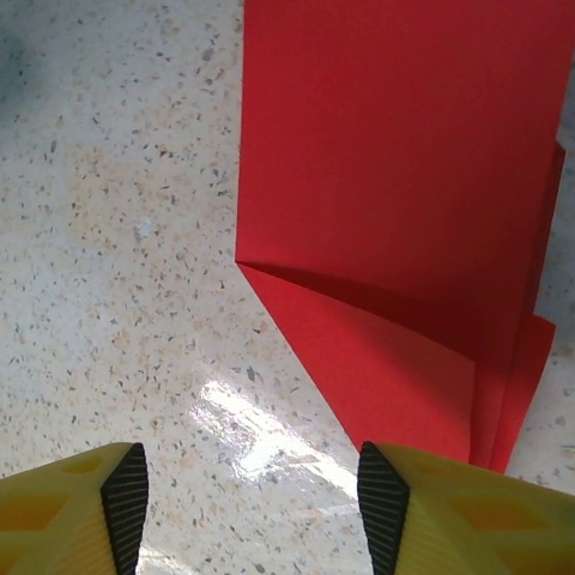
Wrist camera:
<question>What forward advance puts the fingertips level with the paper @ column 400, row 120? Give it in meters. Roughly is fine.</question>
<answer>0.07 meters.</answer>
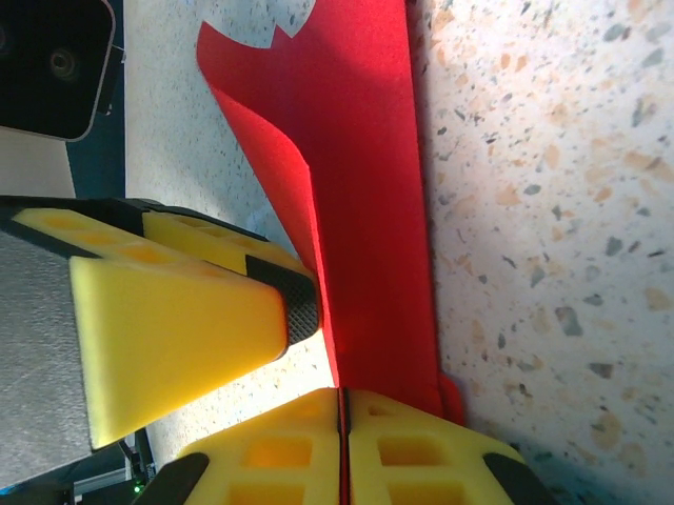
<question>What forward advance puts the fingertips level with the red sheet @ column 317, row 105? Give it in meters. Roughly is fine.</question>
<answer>0.05 meters.</answer>
